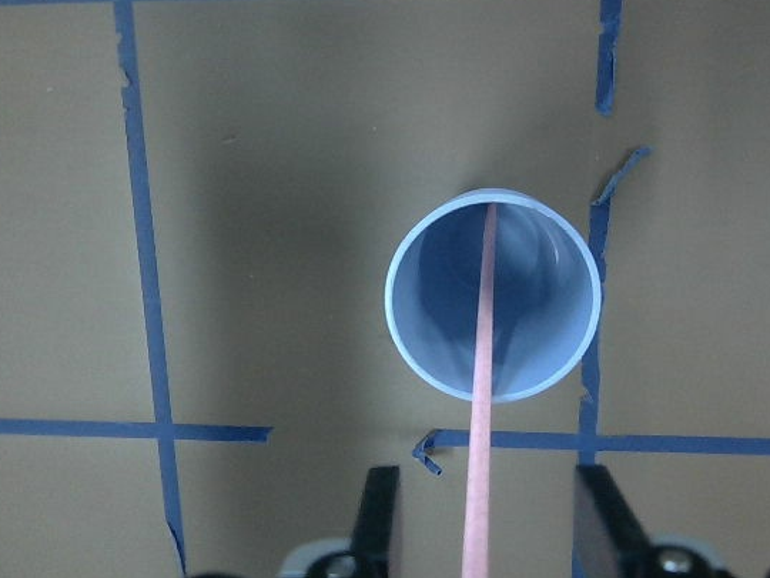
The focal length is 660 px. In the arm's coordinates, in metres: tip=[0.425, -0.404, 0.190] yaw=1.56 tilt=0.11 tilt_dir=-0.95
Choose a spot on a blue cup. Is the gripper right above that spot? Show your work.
Blue cup: at (546, 279)
Spot straight below the gripper: (490, 404)
Offset right in the picture: about 0.027 m
Offset up in the picture: about 0.024 m
Picture right, in the arm's axes = (cos(yaw), sin(yaw)) = (cos(1.56), sin(1.56)) = (0.011, 1.000)
Picture up, in the arm's axes = (-sin(yaw), cos(yaw)) = (-1.000, 0.011)
Move = offset right * picture right + offset up * picture up = 0.027 * (0.011, 1.000) + 0.024 * (-1.000, 0.011) = (-0.024, 0.027) m
New position = tip + move = (0.425, -0.404) + (-0.024, 0.027) = (0.401, -0.377) m
Length of the move = sqrt((-0.024)^2 + 0.027^2) = 0.036 m
Lined up (within 0.02 m)? 0.036 >= 0.02, so no
